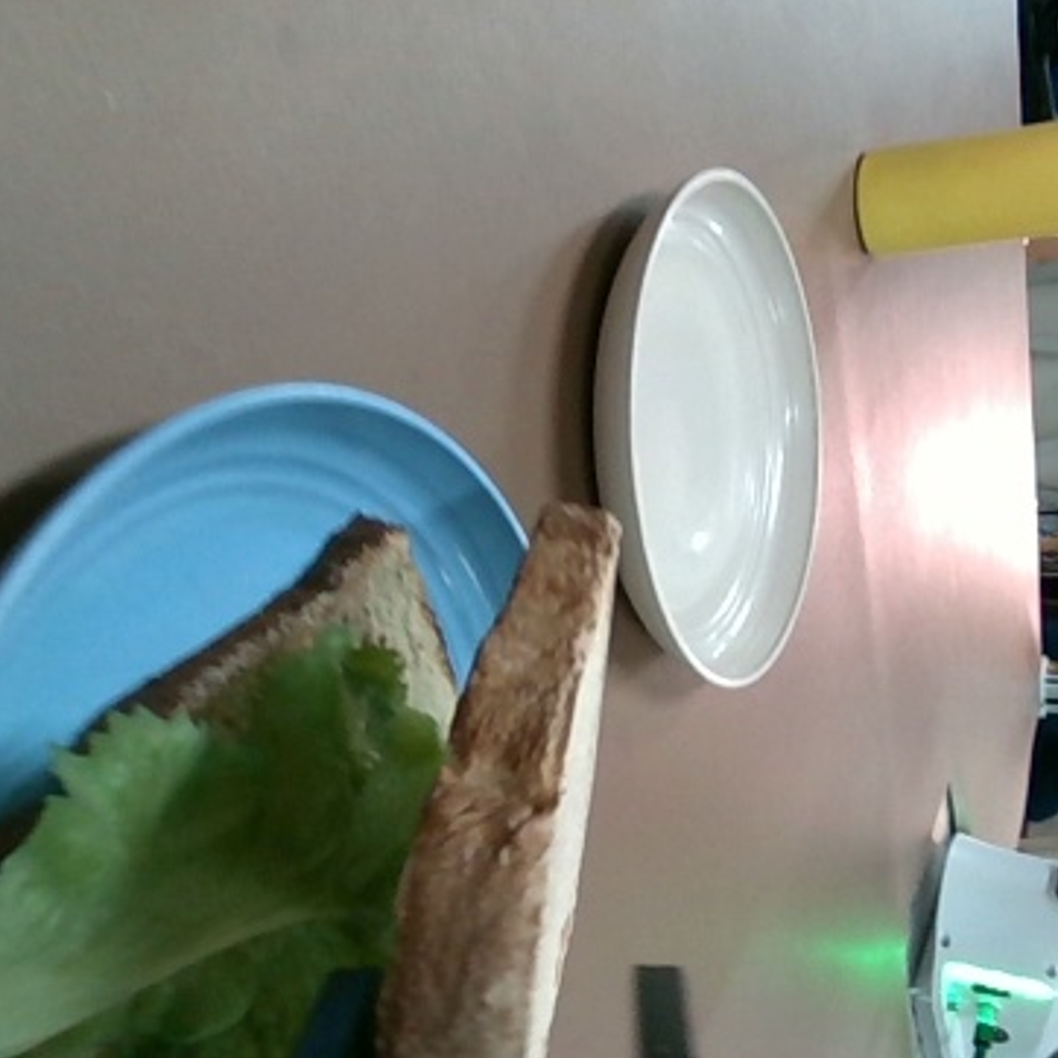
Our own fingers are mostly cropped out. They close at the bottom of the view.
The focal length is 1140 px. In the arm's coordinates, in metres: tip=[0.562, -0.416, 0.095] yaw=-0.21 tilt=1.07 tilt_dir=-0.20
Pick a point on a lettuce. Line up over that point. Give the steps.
Lettuce: at (206, 869)
Where the gripper would land: (218, 960)
Error right in the image ≈ 0.004 m
Error up in the image ≈ 0.014 m
Image right, in the arm's axes = (cos(yaw), sin(yaw)) = (cos(-0.21), sin(-0.21)) = (0.978, -0.208)
Image up, in the arm's axes = (-sin(yaw), cos(yaw)) = (0.208, 0.978)
Move = error right · image right + error up · image up = 0.004 · (0.978, -0.208) + 0.014 · (0.208, 0.978) = (0.007, 0.013) m
Goal = tip + move = (0.562, -0.416) + (0.007, 0.013) = (0.569, -0.403) m
Distance to move = √(0.007² + 0.013²) = 0.015 m
Lined up before the move (within 0.02 m)? 0.015 < 0.02, so yes
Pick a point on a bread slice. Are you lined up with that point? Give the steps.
Bread slice: at (492, 875)
Where the gripper would land: (218, 960)
Error right in the image ≈ -0.019 m, ignoring height (the point only appears right of the landing spot because of the viewpoint)
Error up in the image ≈ 0.031 m
Image right, in the arm's axes = (cos(yaw), sin(yaw)) = (cos(-0.21), sin(-0.21)) = (0.978, -0.208)
Image up, in the arm's axes = (-sin(yaw), cos(yaw)) = (0.208, 0.978)
Move = error right · image right + error up · image up = -0.019 · (0.978, -0.208) + 0.031 · (0.208, 0.978) = (-0.012, 0.034) m
Goal = tip + move = (0.562, -0.416) + (-0.012, 0.034) = (0.550, -0.382) m
Distance to move = √((-0.012)² + 0.034²) = 0.036 m
Lined up (within 0.02 m)? 0.036 ≥ 0.02, so no
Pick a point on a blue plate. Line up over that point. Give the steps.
Blue plate: at (211, 510)
Where the gripper would land: (218, 960)
Error right in the image ≈ 0.038 m
Error up in the image ≈ 0.078 m
Image right, in the arm's axes = (cos(yaw), sin(yaw)) = (cos(-0.21), sin(-0.21)) = (0.978, -0.208)
Image up, in the arm's axes = (-sin(yaw), cos(yaw)) = (0.208, 0.978)
Move = error right · image right + error up · image up = 0.038 · (0.978, -0.208) + 0.078 · (0.208, 0.978) = (0.053, 0.068) m
Goal = tip + move = (0.562, -0.416) + (0.053, 0.068) = (0.615, -0.348) m
Distance to move = √(0.053² + 0.068²) = 0.086 m
Lined up before the move (within 0.02 m)? 0.086 ≥ 0.02, so no
